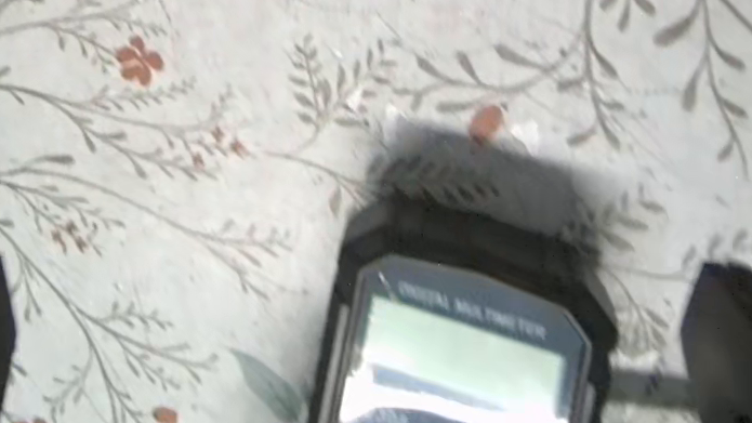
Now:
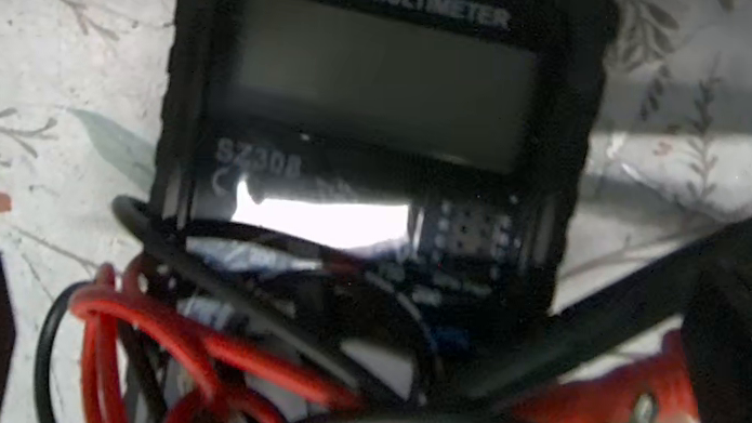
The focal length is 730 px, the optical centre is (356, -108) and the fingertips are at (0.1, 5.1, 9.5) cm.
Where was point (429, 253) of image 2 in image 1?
out of view
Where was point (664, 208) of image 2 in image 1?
out of view
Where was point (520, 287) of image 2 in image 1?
out of view
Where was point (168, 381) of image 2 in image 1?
out of view
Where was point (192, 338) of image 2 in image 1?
out of view
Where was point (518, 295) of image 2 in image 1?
out of view
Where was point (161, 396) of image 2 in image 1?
out of view
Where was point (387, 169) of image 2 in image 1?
out of view
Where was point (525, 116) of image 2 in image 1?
[556, 400]
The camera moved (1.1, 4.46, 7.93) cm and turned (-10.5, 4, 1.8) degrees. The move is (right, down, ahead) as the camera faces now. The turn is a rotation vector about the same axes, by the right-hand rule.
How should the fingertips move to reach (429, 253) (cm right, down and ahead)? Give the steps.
In image 1: out of view, so can't triangulate
Depth ≈ 11.6 cm
Right of the camera ≈ 1.2 cm
Down from the camera ≈ 5.4 cm
Offset = (right, down, depth) − fingertips = (1.2, 5.4, 11.6) − (0.1, 5.1, 9.5) = (1.1, 0.3, 2.1) cm
Between the fingers? no
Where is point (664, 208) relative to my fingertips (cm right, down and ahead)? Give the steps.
In image 1: out of view, so can't triangulate
Depth ≈ 14.3 cm
Right of the camera ≈ 6.1 cm
Down from the camera ≈ 5.8 cm
Offset = (right, down, depth) − fingertips = (6.1, 5.8, 14.3) − (0.1, 5.1, 9.5) = (6.0, 0.7, 4.8) cm
Between the fingers? no
